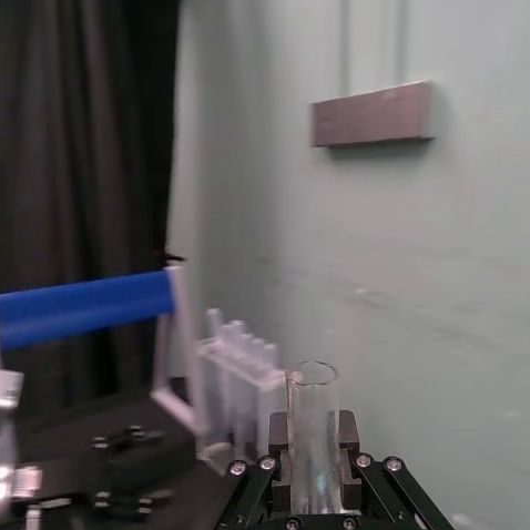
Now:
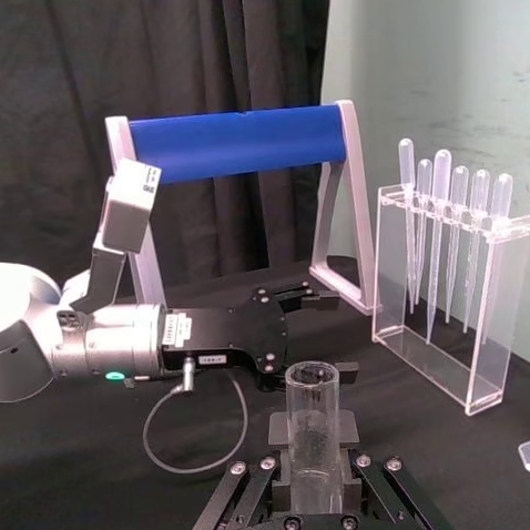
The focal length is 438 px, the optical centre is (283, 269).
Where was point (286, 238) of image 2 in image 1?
[134, 361]
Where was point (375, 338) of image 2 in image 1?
[199, 458]
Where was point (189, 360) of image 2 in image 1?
[35, 507]
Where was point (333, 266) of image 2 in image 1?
[174, 388]
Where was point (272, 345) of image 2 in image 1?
[105, 484]
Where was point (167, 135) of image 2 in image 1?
[22, 307]
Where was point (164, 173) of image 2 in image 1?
[18, 337]
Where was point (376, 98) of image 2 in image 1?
[215, 233]
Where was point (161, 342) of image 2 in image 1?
[12, 494]
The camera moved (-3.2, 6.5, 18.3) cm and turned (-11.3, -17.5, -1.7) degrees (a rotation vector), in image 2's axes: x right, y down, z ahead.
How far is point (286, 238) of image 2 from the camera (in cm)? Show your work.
Same point in image 1: (134, 361)
Lens distortion: small
With the camera's turn undone = (134, 361) rotated by (11.3, 17.5, 1.7) degrees = (274, 268)
Parallax in y = 268 - 238 = 30 px
Pixels from centre = 268 - 269 = -1 px
Depth = (focal length · move down - pixels from centre · move ahead) / parallax = (438 · 6.5 - (-1) · 18.3) / 30 = (2847 - (-18.3)) / 30 = 2865.3 / 30 = 95.5 cm
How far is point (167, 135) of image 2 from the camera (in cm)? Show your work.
Same point in image 1: (22, 307)
Lens distortion: small
With the camera's turn undone = (22, 307) rotated by (11.3, 17.5, 1.7) degrees = (180, 215)
Parallax in y = 215 - 135 = 80 px
Pixels from centre = 215 - 269 = -54 px
Depth = (focal length · move down - pixels from centre · move ahead) / parallax = (438 · 6.5 - (-54) · 18.3) / 80 = (2847 - (-988.2)) / 80 = 3835.2 / 80 = 47.9 cm
